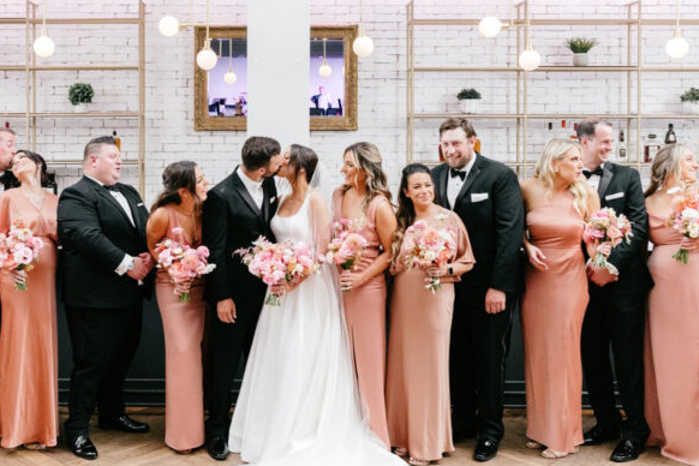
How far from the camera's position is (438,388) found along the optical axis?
164 inches

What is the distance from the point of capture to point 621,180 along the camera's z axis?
4.38m

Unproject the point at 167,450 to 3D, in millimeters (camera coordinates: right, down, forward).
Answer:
(-1057, 1260, 4297)

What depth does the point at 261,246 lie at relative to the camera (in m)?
3.93

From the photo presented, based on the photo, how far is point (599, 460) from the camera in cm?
434

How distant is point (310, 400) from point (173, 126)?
4604 mm

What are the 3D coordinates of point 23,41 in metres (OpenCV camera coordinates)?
(-3.48, -2.05, 7.66)

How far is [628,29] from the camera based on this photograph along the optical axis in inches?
312

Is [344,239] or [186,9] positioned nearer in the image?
[344,239]

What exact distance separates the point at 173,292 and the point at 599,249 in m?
2.34

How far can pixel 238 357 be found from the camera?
433cm

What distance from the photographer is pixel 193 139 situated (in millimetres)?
7818

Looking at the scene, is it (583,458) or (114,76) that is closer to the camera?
(583,458)

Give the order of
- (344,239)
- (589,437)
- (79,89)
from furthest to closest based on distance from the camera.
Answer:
1. (79,89)
2. (589,437)
3. (344,239)

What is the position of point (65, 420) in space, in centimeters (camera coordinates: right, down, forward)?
(-183, 121, 472)

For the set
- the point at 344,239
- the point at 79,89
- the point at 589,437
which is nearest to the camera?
the point at 344,239

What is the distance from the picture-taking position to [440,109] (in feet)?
26.3

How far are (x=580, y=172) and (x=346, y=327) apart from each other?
5.10 feet

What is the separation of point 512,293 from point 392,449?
1.11 metres

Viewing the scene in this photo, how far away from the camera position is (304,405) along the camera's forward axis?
4013 millimetres

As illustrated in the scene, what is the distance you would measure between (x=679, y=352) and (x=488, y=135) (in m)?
4.12

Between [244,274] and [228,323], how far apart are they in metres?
0.31

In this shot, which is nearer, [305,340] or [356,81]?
[305,340]
